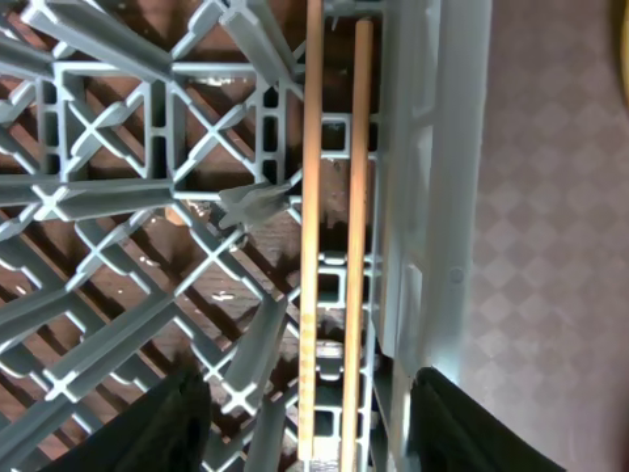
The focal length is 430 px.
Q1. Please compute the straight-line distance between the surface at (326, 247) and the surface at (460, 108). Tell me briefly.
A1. Approximately 10.7 cm.

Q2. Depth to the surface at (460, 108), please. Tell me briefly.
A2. Somewhere near 9.9 cm.

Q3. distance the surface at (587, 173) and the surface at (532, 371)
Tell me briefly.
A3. Estimated: 9.7 cm.

